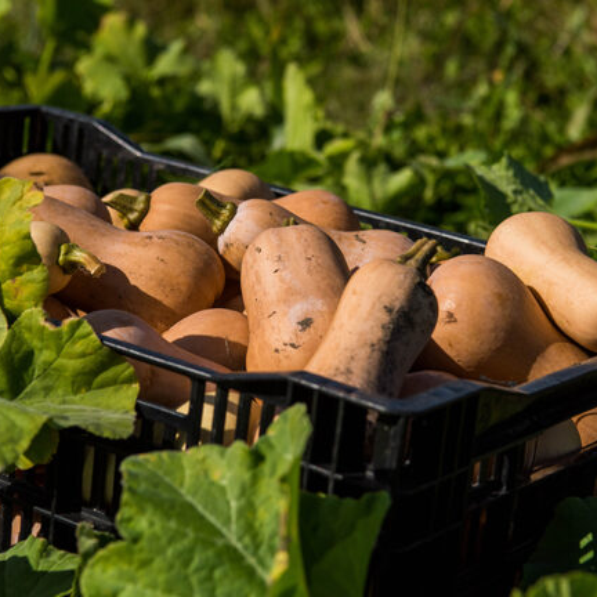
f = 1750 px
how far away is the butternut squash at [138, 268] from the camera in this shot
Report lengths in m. 1.71
